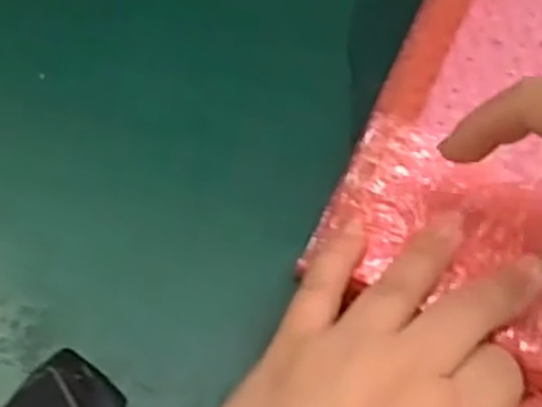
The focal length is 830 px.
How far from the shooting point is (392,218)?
0.319m

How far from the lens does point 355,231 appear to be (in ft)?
1.019

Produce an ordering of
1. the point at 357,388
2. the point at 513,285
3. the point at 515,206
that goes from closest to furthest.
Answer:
the point at 357,388
the point at 513,285
the point at 515,206

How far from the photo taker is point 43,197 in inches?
13.31

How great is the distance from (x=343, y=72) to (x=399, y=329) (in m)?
0.151

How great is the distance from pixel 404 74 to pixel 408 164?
2.14 inches

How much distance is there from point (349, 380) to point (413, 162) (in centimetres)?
10.0

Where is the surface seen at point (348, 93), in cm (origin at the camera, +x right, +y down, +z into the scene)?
(3.6, -5.1, 37.8)

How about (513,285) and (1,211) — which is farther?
(1,211)

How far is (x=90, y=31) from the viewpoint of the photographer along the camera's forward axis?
381 millimetres

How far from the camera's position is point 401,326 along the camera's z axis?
274 mm

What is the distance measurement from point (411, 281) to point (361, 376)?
0.047m

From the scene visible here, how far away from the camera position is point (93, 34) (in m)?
0.380

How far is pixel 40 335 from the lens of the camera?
313mm

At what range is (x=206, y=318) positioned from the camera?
1.065ft

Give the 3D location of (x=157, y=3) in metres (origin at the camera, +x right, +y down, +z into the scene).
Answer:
(-0.055, -0.096, 0.392)

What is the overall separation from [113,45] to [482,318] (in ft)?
0.679

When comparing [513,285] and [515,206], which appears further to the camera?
[515,206]

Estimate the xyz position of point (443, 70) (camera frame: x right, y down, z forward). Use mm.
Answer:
(75, -58, 353)

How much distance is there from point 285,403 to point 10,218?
0.466 feet

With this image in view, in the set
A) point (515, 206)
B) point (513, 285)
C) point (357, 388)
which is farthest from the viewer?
point (515, 206)

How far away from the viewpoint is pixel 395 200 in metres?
0.320
